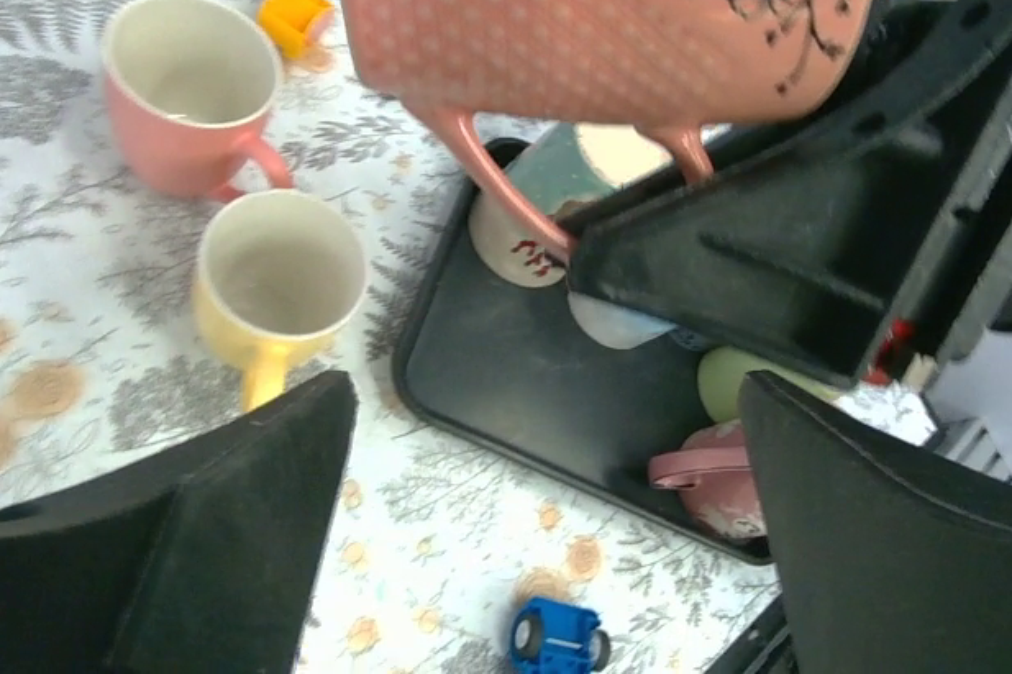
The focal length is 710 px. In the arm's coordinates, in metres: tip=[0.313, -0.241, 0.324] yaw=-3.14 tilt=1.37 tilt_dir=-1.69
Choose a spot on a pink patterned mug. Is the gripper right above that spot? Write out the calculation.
Pink patterned mug: pixel (651, 9)
Spot straight below the gripper: (274, 534)
Error right in the picture ~ -0.008 m (as if seen from straight overhead; perspective puts the point's pixel right of the landing spot)
Error up in the picture ~ 0.056 m
Picture right, in the arm's axes = (cos(yaw), sin(yaw)) = (cos(-3.14), sin(-3.14)) = (-1.000, -0.002)
Picture up, in the arm's axes = (-sin(yaw), cos(yaw)) = (0.002, -1.000)
Move = error right * picture right + error up * picture up = -0.008 * (-1.000, -0.002) + 0.056 * (0.002, -1.000) = (0.008, -0.056) m
Target = tip + move = (0.313, -0.241) + (0.008, -0.056) = (0.321, -0.297) m
Length of the move = sqrt(0.008**2 + (-0.056)**2) = 0.057 m
Lined up (within 0.02 m)? 0.057 >= 0.02, so no
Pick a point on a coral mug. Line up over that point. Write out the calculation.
Coral mug: pixel (192, 66)
Spot straight below the gripper: (274, 534)
Error right in the picture ~ -0.100 m
Error up in the picture ~ 0.243 m
Picture right, in the arm's axes = (cos(yaw), sin(yaw)) = (cos(-3.14), sin(-3.14)) = (-1.000, -0.002)
Picture up, in the arm's axes = (-sin(yaw), cos(yaw)) = (0.002, -1.000)
Move = error right * picture right + error up * picture up = -0.100 * (-1.000, -0.002) + 0.243 * (0.002, -1.000) = (0.100, -0.243) m
Target = tip + move = (0.313, -0.241) + (0.100, -0.243) = (0.413, -0.484) m
Length of the move = sqrt(0.100**2 + (-0.243)**2) = 0.263 m
Lined up before the move (within 0.02 m)? 0.263 >= 0.02, so no
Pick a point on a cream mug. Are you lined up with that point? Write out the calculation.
Cream mug: pixel (279, 263)
Spot straight below the gripper: (274, 534)
Error right in the picture ~ -0.030 m
Error up in the picture ~ 0.145 m
Picture right, in the arm's axes = (cos(yaw), sin(yaw)) = (cos(-3.14), sin(-3.14)) = (-1.000, -0.002)
Picture up, in the arm's axes = (-sin(yaw), cos(yaw)) = (0.002, -1.000)
Move = error right * picture right + error up * picture up = -0.030 * (-1.000, -0.002) + 0.145 * (0.002, -1.000) = (0.030, -0.145) m
Target = tip + move = (0.313, -0.241) + (0.030, -0.145) = (0.343, -0.386) m
Length of the move = sqrt(0.030**2 + (-0.145)**2) = 0.148 m
Lined up (within 0.02 m)? 0.148 >= 0.02, so no
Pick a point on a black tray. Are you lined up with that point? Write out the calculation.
Black tray: pixel (579, 407)
Spot straight below the gripper: (274, 534)
Error right in the picture ~ 0.197 m
Error up in the picture ~ 0.103 m
Picture right, in the arm's axes = (cos(yaw), sin(yaw)) = (cos(-3.14), sin(-3.14)) = (-1.000, -0.002)
Picture up, in the arm's axes = (-sin(yaw), cos(yaw)) = (0.002, -1.000)
Move = error right * picture right + error up * picture up = 0.197 * (-1.000, -0.002) + 0.103 * (0.002, -1.000) = (-0.197, -0.103) m
Target = tip + move = (0.313, -0.241) + (-0.197, -0.103) = (0.116, -0.344) m
Length of the move = sqrt((-0.197)**2 + (-0.103)**2) = 0.222 m
Lined up (within 0.02 m)? 0.222 >= 0.02, so no
